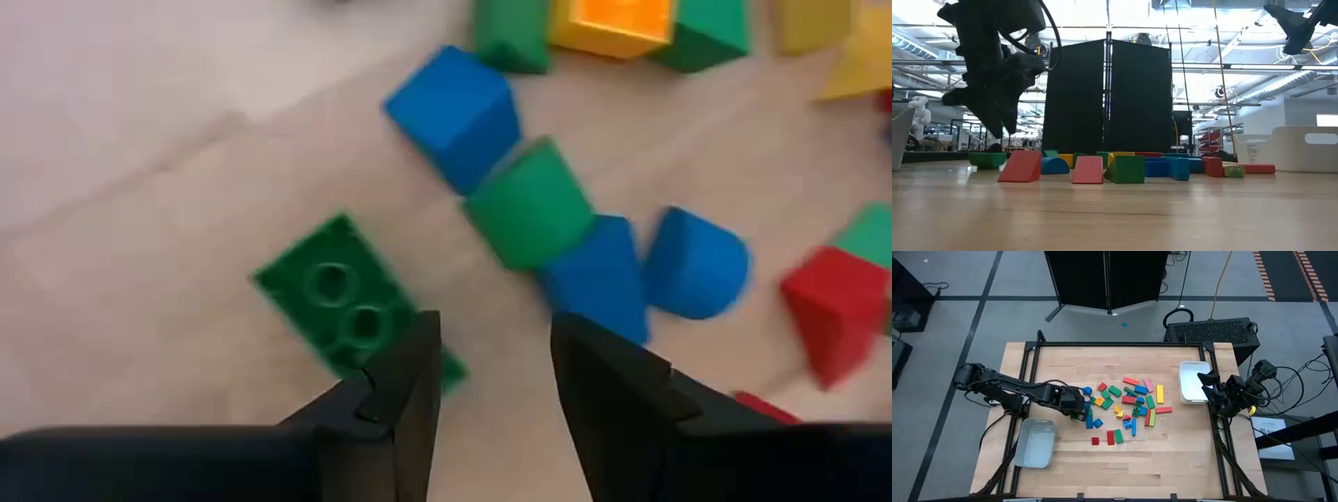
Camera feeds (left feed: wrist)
### How far are the tips of the gripper jaws from the rounded green block located at (530, 207)? [millimetres] Digits only.
49

### do i go right to grab the flat green studded block located at (342, 300)? (Y/N)
N.

### How far is it from the fingertips to the blue cube located at (454, 112)? [millimetres] Digits only.
66

### How far past the fingertips, in the pointing direction, is the flat green studded block located at (342, 300)? [millimetres] Digits only.
21

